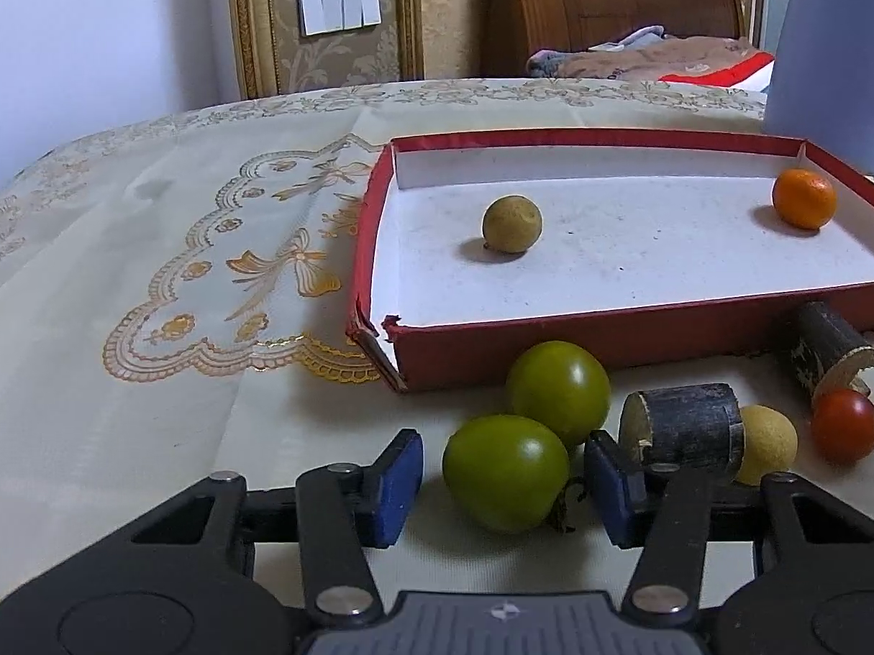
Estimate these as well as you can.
Question: how wide the longan is?
Answer: 0.030 m

Question: Estimate the camera's range to the red tray.
Answer: 0.191 m

